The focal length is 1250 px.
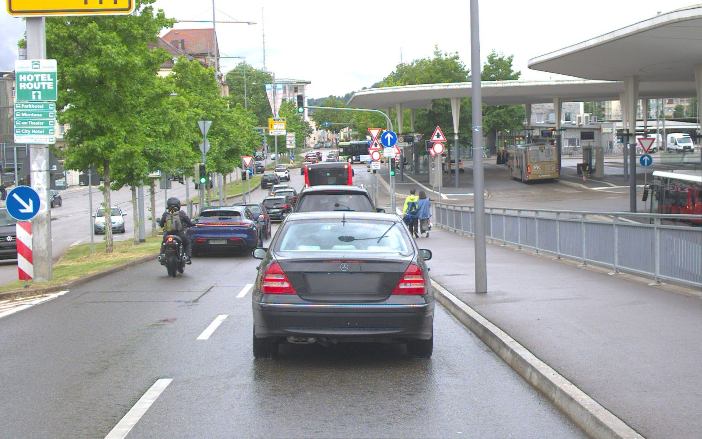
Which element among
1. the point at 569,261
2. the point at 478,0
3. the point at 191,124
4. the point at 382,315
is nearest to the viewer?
the point at 382,315

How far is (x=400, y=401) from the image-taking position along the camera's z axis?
9.56 metres

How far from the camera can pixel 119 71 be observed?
106 ft

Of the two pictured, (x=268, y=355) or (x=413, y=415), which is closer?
(x=413, y=415)

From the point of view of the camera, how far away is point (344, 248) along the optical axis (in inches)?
448

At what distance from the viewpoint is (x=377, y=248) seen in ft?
38.2

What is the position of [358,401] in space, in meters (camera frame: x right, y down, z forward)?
(0.08, 1.39, 9.38)

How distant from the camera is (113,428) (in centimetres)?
830

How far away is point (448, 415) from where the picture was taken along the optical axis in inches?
351

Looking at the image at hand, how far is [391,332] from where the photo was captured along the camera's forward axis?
10.8 meters

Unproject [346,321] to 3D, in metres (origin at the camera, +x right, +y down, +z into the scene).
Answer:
(-0.02, 0.90, 10.74)

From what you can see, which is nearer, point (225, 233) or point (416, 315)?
point (416, 315)

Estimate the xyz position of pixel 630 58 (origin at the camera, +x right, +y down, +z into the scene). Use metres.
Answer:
(10.87, -6.00, 48.31)

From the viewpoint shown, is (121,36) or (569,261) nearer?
(569,261)

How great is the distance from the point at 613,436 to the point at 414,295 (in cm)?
356

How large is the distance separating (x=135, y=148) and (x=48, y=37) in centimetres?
353

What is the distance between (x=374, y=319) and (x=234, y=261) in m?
19.9

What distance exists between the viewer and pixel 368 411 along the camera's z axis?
9.09m

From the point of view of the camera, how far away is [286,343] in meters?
11.4

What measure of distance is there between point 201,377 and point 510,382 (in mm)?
2637

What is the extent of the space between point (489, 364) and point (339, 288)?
1743mm

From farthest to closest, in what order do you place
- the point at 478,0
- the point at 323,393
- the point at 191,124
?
the point at 191,124, the point at 478,0, the point at 323,393

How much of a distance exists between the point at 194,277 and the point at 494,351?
12.6 m
